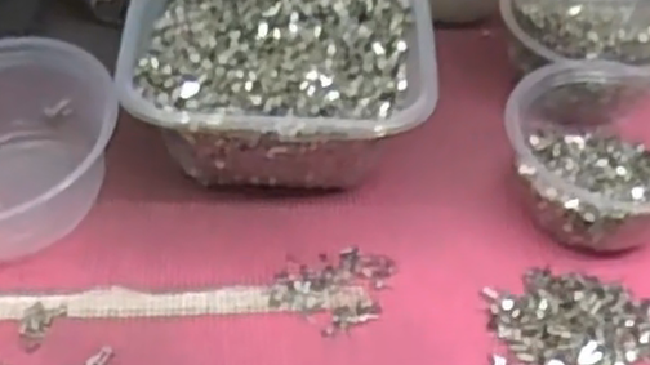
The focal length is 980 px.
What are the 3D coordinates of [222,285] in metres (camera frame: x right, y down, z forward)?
(-0.055, 0.055, 0.522)

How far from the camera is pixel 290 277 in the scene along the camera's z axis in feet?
1.72

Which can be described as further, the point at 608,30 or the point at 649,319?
the point at 608,30

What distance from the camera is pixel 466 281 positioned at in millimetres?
528

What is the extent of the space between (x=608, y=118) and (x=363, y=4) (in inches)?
6.52

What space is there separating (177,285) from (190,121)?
0.286 ft

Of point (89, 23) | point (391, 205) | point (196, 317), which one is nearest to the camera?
point (196, 317)

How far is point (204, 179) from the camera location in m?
0.57

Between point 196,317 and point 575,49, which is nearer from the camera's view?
point 196,317

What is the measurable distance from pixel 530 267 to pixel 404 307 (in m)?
0.08

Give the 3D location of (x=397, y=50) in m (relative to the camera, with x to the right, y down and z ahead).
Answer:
(0.043, -0.078, 0.579)

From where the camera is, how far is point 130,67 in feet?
1.75

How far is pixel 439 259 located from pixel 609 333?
0.10 meters

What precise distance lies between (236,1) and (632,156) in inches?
10.12

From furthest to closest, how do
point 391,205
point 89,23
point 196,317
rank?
1. point 89,23
2. point 391,205
3. point 196,317

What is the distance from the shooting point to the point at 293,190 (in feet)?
1.87

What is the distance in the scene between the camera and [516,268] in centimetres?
53.7

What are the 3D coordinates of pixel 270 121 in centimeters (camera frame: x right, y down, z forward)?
(-2.9, -3.2, 51.9)

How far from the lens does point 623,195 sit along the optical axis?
0.54 m

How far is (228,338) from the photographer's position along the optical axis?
1.634 ft

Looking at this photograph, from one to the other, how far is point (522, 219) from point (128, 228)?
223 millimetres

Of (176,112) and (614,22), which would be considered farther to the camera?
(614,22)

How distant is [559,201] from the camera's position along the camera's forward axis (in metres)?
0.53
